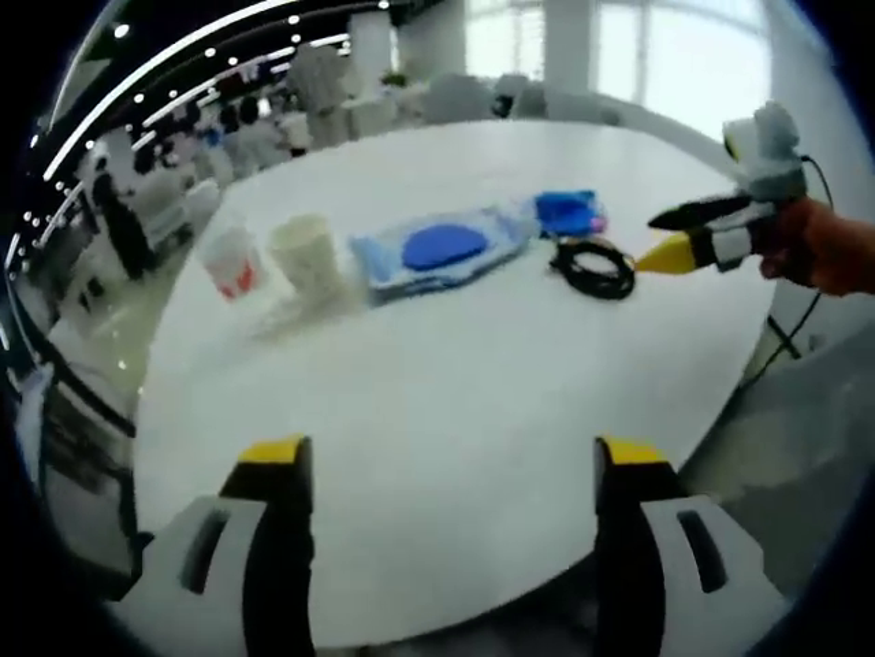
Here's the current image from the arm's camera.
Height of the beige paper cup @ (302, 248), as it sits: 8.2 cm
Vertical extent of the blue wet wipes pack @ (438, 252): 1.8 cm
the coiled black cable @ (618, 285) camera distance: 29.5 cm
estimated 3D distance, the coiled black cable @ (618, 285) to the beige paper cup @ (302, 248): 34.0 cm
